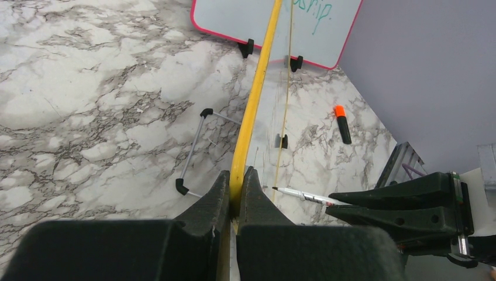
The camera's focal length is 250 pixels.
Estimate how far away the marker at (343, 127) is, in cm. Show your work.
Actual size ≈ 10.7 cm
Endpoints: (338, 105), (347, 144)
Size in pixels = √((347 - 338)² + (144 - 105)²) = 40 px
Depth = focal length · actual size / size in pixels = 250 · 10.7 / 40 = 66.9 cm
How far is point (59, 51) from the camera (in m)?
0.34
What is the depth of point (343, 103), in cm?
71.0
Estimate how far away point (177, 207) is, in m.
0.34
